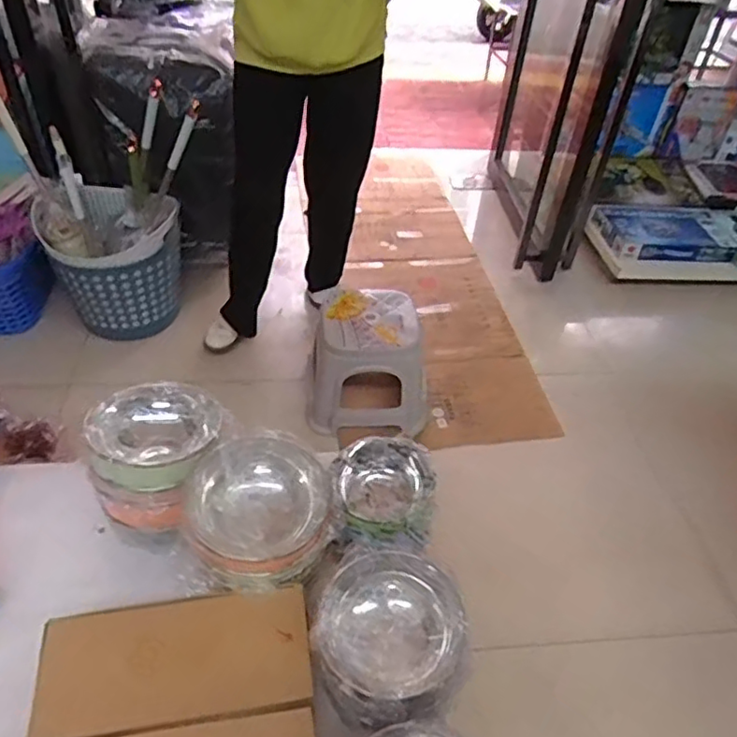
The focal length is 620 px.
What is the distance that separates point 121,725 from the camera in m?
0.592

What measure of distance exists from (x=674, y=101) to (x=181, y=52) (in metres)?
1.917

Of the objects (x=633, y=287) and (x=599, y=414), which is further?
(x=633, y=287)

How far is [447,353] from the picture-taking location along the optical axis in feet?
6.290

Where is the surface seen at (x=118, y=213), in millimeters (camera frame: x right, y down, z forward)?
(-737, -456, 1814)

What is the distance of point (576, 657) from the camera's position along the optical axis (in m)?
1.267

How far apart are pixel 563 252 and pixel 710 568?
1.207m

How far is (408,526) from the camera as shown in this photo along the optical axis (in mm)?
710

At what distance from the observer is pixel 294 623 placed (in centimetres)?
67.6

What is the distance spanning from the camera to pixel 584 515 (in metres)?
1.608

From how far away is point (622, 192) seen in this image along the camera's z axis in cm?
246.9

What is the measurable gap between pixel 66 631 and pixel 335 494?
314 mm

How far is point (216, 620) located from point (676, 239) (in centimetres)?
215.4

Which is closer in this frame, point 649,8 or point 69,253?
point 69,253

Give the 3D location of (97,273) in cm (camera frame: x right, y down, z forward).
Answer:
(-75.0, -26.3, 170.5)

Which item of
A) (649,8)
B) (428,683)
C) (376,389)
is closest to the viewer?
(428,683)

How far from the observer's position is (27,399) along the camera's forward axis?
157.4cm

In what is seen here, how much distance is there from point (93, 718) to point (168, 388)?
39.4 cm

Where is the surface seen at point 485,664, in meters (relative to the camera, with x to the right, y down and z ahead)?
(0.241, 0.609, 1.266)

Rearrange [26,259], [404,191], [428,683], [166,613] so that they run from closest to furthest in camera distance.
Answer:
1. [428,683]
2. [166,613]
3. [26,259]
4. [404,191]

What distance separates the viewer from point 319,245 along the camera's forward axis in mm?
1996

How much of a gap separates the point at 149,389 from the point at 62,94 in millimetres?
1327

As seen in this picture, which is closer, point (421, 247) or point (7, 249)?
point (7, 249)
